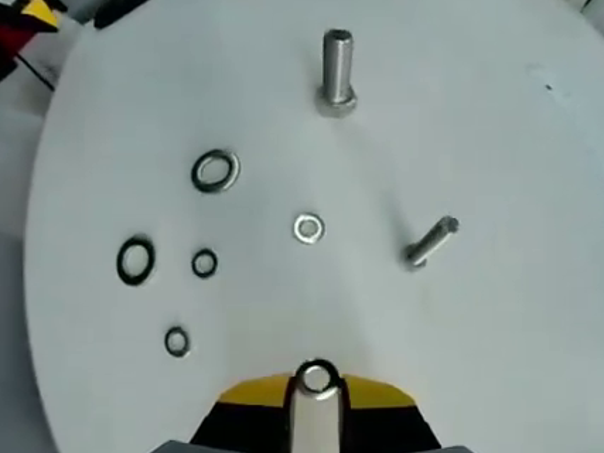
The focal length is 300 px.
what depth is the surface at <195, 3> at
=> It's 0.308m away.
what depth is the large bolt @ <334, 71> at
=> It's 0.178m away.
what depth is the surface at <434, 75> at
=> It's 0.231m away.
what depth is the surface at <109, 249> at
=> It's 0.187m away.
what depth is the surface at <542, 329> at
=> It's 0.150m away.
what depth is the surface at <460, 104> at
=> It's 0.217m away.
